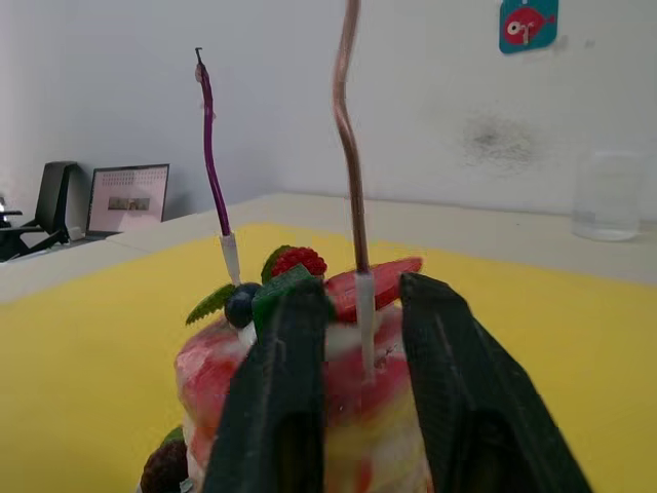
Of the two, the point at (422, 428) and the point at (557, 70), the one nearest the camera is the point at (422, 428).
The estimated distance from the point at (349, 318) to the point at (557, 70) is sixty-two centimetres.
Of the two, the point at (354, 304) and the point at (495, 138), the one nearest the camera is the point at (354, 304).
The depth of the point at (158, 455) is fourteen centimetres.
